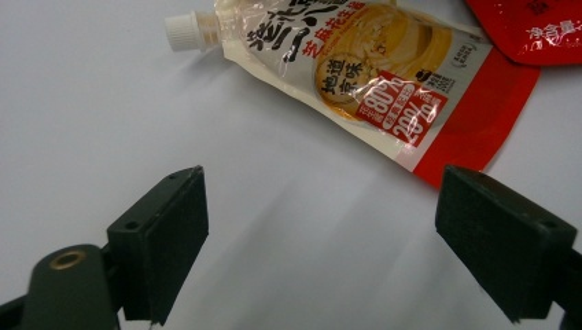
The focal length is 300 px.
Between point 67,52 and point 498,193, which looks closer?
point 498,193

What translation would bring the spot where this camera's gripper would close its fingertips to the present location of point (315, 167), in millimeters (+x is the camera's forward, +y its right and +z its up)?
(21, 1, 7)

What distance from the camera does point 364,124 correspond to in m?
0.13

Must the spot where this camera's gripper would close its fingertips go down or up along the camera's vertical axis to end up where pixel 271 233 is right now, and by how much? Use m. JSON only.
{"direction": "down", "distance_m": 0.021}

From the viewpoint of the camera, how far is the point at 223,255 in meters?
0.12

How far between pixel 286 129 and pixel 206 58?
2.83 inches

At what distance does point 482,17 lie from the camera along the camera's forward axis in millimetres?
143

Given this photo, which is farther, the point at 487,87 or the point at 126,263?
the point at 487,87

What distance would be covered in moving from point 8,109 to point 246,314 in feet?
0.63

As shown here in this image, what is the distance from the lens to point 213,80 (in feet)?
0.55

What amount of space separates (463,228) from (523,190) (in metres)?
0.06

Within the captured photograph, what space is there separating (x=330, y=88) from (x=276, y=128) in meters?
0.03

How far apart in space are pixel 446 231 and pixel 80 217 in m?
0.16

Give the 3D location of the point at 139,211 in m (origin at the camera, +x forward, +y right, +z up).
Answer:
(0.070, -0.036, -0.011)

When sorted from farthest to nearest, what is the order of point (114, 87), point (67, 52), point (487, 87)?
point (67, 52) → point (114, 87) → point (487, 87)

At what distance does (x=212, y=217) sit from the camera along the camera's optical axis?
13.2cm

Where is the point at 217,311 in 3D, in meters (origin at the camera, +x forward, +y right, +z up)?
(0.115, -0.029, -0.057)

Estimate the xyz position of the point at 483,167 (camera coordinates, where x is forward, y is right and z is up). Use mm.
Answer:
(114, 74, -1)

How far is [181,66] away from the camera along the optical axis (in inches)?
6.88

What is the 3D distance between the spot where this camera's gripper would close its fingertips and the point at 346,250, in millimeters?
29

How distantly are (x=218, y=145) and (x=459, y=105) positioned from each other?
0.11 meters

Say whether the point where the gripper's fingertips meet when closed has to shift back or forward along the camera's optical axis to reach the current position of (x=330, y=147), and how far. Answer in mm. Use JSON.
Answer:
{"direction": "forward", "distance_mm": 24}

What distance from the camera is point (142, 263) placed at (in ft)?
0.21

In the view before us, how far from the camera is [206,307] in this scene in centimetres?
11.6

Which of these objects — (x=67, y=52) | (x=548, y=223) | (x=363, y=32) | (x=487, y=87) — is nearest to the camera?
(x=548, y=223)

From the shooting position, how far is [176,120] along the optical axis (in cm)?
15.8

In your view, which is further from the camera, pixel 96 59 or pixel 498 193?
pixel 96 59
